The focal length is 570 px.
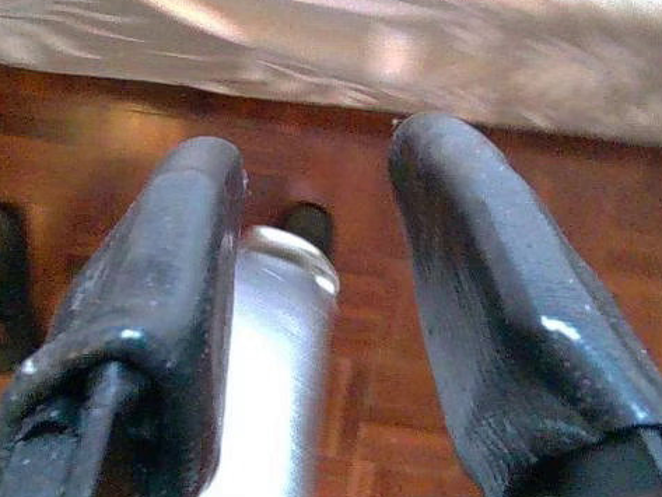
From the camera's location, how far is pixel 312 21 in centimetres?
30.2

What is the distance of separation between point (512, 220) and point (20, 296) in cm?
72.5

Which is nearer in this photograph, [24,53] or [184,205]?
[184,205]

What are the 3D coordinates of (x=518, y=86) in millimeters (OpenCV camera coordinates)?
(126, -110, 374)

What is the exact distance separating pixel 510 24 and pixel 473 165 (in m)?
0.26

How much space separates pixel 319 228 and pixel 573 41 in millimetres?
375

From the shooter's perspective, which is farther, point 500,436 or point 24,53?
point 24,53

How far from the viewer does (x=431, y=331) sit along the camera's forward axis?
0.280 ft

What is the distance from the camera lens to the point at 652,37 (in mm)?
289

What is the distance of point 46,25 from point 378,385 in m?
0.55

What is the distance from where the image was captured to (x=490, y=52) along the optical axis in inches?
12.88

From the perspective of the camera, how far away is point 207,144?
8.5cm

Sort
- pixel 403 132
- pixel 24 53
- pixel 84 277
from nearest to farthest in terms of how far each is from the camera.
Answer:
pixel 84 277 → pixel 403 132 → pixel 24 53

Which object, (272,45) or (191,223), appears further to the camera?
(272,45)

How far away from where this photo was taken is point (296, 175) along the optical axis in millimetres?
665

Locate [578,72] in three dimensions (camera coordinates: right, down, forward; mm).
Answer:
(153, -109, 342)

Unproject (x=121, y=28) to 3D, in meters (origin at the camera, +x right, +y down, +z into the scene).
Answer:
(-0.136, -0.141, 0.343)

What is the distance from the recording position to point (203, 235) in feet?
0.21

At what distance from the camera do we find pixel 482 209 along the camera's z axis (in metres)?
0.07

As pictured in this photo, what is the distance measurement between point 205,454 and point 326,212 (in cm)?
60.0

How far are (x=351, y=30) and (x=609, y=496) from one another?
28.8 centimetres

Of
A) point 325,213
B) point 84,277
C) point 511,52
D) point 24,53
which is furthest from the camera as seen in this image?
point 325,213

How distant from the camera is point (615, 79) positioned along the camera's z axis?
346 millimetres
